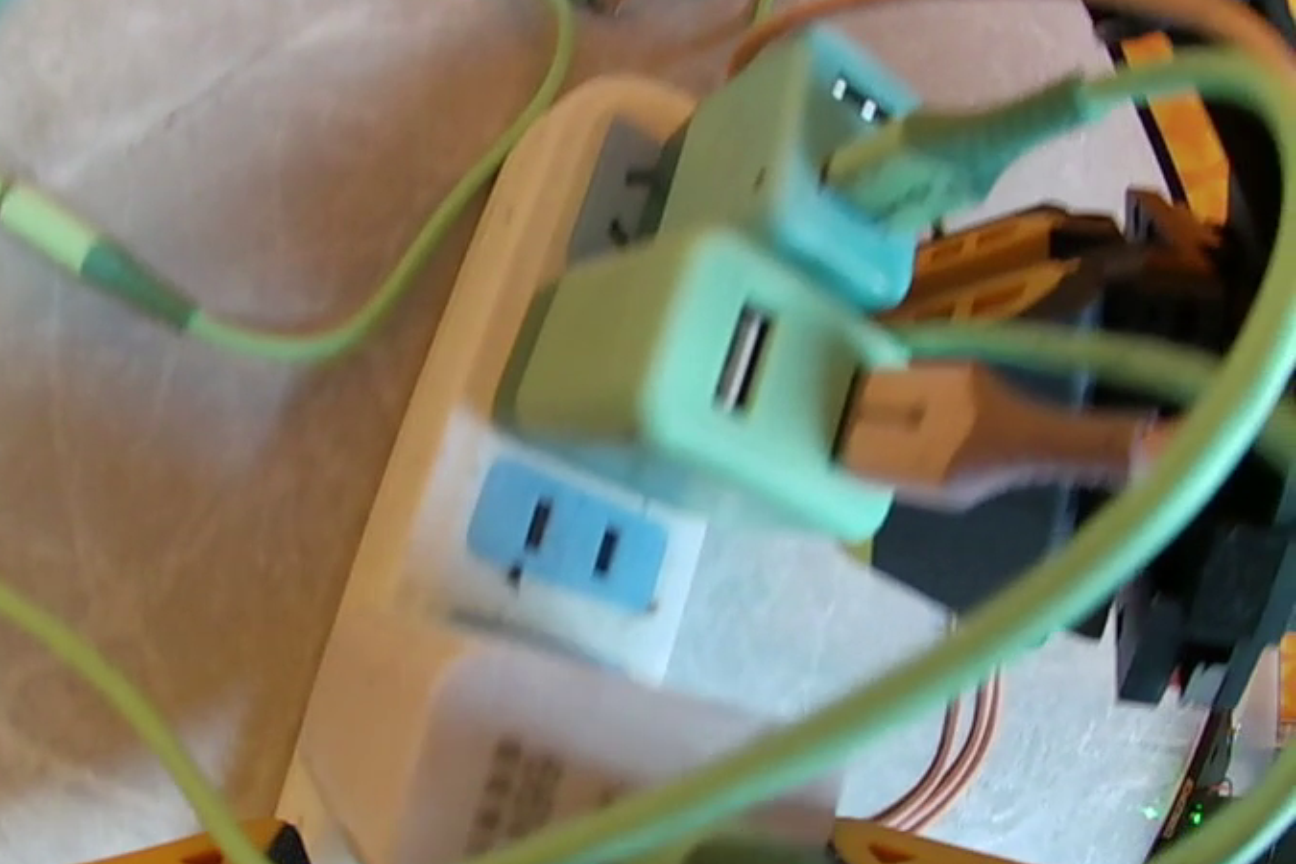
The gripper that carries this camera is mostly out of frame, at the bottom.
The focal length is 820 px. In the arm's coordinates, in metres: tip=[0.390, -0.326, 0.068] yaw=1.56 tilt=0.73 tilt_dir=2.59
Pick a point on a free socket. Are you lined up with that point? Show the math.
Free socket: at (567, 542)
Where the gripper would land if it went straight down: (557, 844)
Error right in the picture ≈ 0.014 m
Error up in the picture ≈ 0.038 m
Picture right, in the arm's axes = (cos(yaw), sin(yaw)) = (cos(1.56), sin(1.56)) = (0.011, 1.000)
Picture up, in the arm's axes = (-sin(yaw), cos(yaw)) = (-1.000, 0.011)
Move = error right × picture right + error up × picture up = 0.014 × (0.011, 1.000) + 0.038 × (-1.000, 0.011) = (-0.038, 0.014) m
New position = tip + move = (0.390, -0.326) + (-0.038, 0.014) = (0.352, -0.312) m
Length of the move = √((-0.038)² + 0.014²) = 0.040 m
Lined up (within 0.02 m)? 0.040 ≥ 0.02, so no
